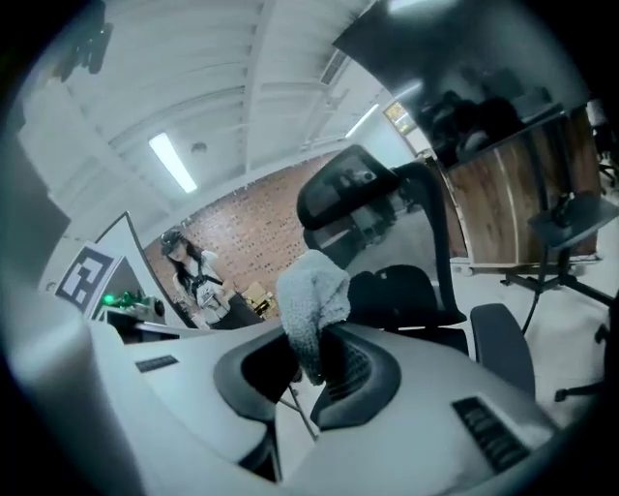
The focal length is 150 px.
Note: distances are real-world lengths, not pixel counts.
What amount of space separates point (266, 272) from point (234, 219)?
4.518ft

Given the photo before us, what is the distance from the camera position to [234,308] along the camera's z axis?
1.02 metres

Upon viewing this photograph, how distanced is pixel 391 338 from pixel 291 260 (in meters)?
3.05

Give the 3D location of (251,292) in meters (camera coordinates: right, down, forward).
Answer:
(-1.021, 0.796, 2.423)

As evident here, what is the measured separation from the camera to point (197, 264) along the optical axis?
3.334 ft

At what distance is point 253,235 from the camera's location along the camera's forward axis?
301.7 centimetres

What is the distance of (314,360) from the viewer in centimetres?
8.2

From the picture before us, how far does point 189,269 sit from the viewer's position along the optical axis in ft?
3.22

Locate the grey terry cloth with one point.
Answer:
(312, 295)

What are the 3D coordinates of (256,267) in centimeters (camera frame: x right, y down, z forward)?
(-109.2, 43.0, 289.5)

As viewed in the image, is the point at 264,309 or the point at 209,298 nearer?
the point at 209,298

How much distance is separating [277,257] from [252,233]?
2.395 ft

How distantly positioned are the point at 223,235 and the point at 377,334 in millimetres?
3418

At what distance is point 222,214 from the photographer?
2.95 meters

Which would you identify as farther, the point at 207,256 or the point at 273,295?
the point at 273,295

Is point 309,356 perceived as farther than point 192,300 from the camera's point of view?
No

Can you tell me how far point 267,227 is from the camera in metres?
3.10

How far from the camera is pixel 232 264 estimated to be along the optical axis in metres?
2.81
